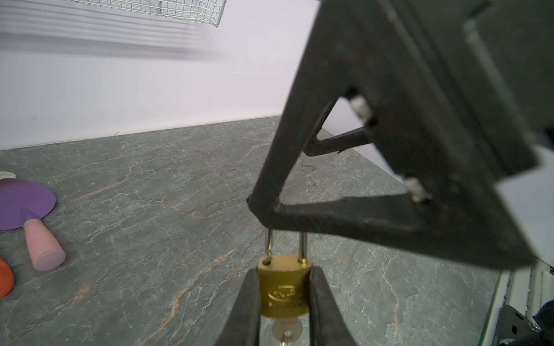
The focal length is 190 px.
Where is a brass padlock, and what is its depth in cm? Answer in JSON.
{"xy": [283, 270], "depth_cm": 8.6}
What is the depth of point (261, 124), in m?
0.68
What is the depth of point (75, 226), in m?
0.30
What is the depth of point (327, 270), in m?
0.32
